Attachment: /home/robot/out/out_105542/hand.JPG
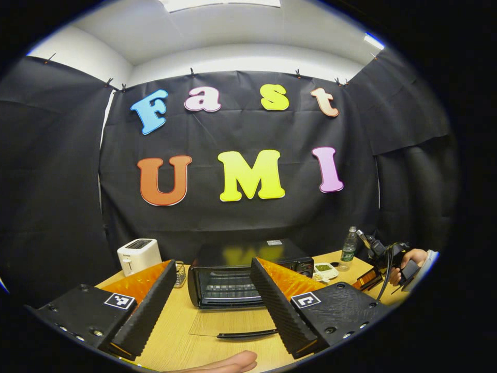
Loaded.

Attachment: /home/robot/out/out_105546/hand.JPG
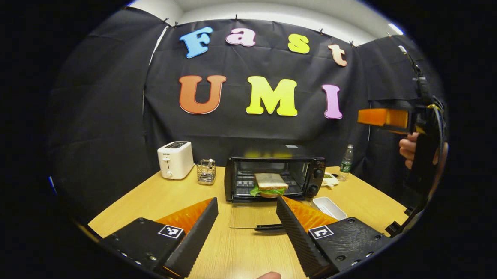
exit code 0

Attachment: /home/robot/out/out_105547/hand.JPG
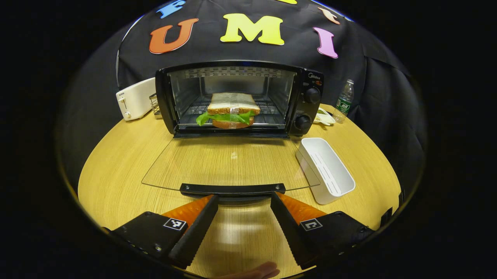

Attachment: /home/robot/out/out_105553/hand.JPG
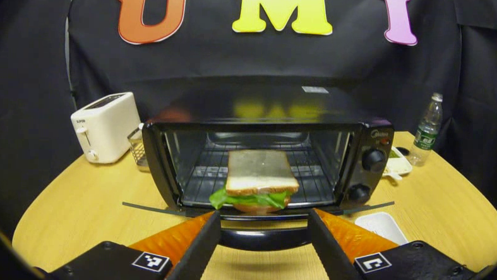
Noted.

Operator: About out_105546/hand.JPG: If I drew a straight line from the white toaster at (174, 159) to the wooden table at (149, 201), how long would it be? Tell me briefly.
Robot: They're about 23.2 cm apart.
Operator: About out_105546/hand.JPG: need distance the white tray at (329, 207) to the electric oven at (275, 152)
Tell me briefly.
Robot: Roughly 30.1 cm.
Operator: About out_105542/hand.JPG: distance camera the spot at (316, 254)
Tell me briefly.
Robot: Somewhere near 80.5 cm.
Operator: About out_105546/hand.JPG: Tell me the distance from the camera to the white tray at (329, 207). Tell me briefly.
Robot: About 34.8 cm from the camera.
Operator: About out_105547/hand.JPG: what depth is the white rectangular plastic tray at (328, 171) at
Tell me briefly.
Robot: 20.8 cm or so.
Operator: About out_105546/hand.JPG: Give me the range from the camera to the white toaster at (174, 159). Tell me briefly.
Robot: I'd say 50.6 cm.
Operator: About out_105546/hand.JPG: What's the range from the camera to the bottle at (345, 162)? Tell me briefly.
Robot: 53.4 cm.
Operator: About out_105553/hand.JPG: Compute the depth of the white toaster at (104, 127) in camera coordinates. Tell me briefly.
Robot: Roughly 38.8 cm.
